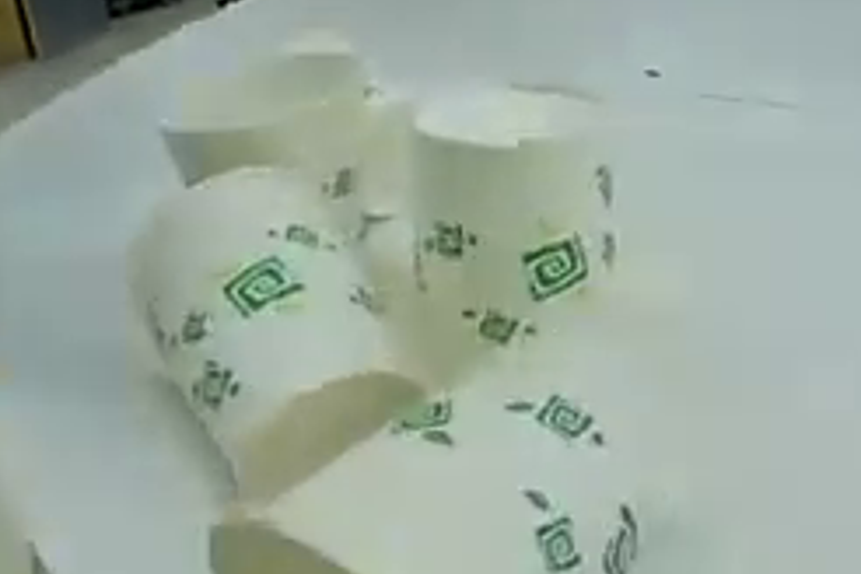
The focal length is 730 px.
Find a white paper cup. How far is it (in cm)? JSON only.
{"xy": [505, 159], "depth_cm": 17.8}
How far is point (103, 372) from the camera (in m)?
0.24
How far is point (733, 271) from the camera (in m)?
0.28
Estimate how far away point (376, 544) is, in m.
0.10
